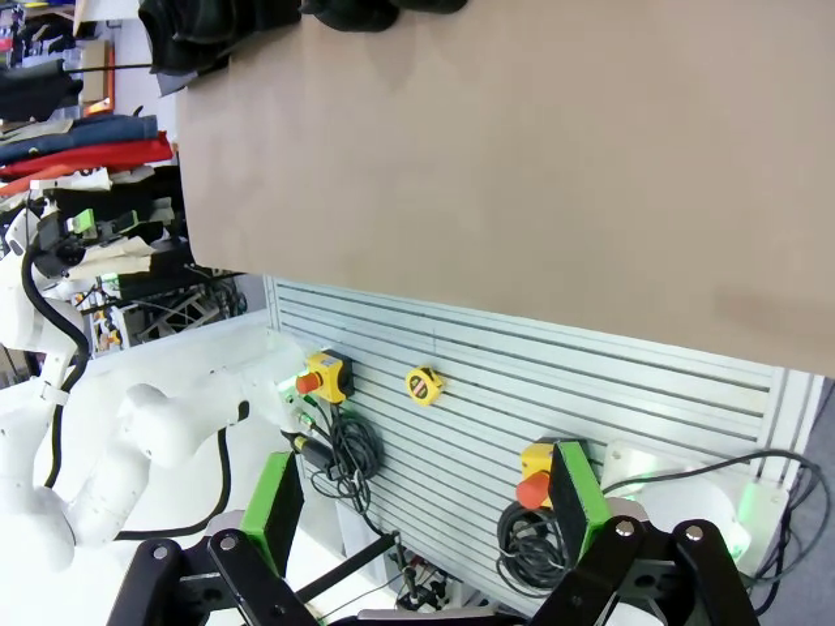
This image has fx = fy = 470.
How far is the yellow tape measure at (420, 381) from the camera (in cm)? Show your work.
Real size ≈ 5.9 cm
Endpoints: (410, 372), (436, 397)
Size in pixels = √((436 − 410)² + (397 − 372)²) = 36 px
Depth = focal length × real size ÷ size in pixels = 470 × 5.9 ÷ 36 = 77.0 cm
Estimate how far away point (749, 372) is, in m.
0.406
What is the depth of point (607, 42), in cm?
30.3
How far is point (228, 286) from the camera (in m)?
3.161
